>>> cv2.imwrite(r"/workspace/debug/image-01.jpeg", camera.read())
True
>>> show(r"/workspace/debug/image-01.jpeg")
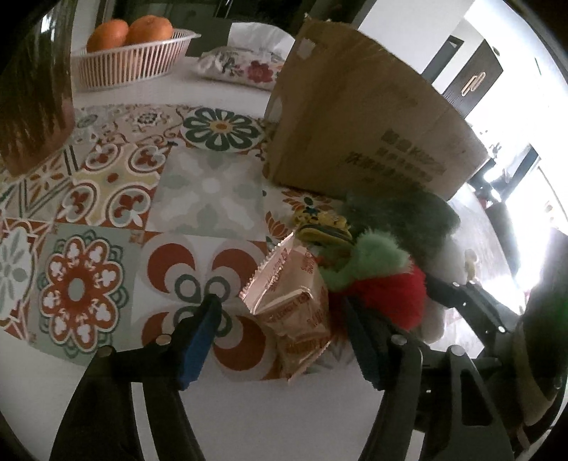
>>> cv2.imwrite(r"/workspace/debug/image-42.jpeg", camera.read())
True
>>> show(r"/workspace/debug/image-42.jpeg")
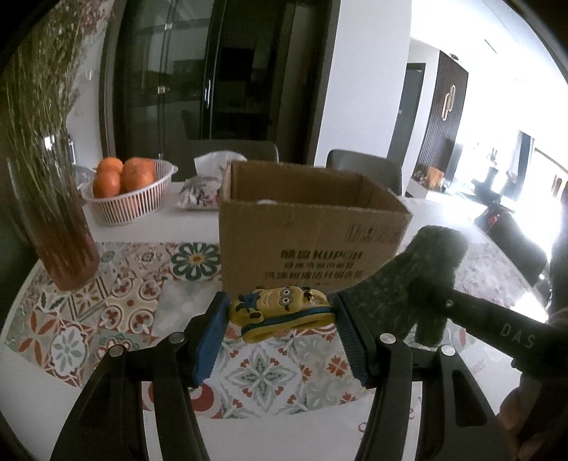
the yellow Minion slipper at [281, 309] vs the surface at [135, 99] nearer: the yellow Minion slipper at [281, 309]
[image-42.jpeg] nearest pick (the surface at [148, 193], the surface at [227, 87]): the surface at [148, 193]
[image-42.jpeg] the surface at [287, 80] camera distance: 126.0 cm
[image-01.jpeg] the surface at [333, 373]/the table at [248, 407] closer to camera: the table at [248, 407]
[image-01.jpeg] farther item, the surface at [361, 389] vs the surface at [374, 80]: the surface at [361, 389]
